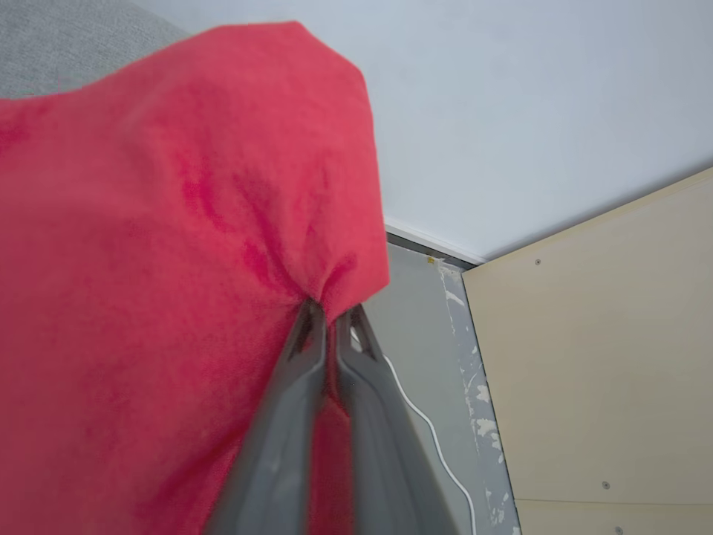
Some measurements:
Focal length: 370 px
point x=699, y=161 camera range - 66.2 centimetres.
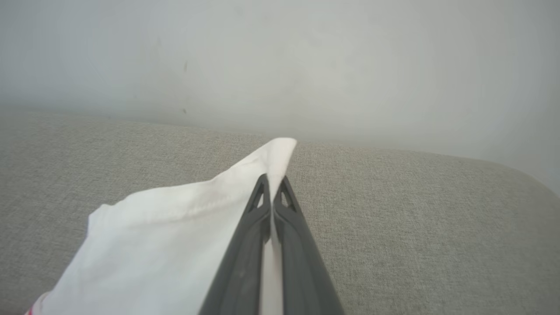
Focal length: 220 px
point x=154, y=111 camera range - 41.4 centimetres.
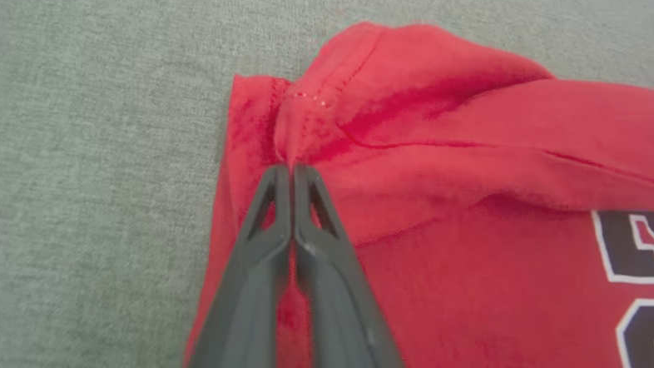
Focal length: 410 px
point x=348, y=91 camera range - 13.7 centimetres.
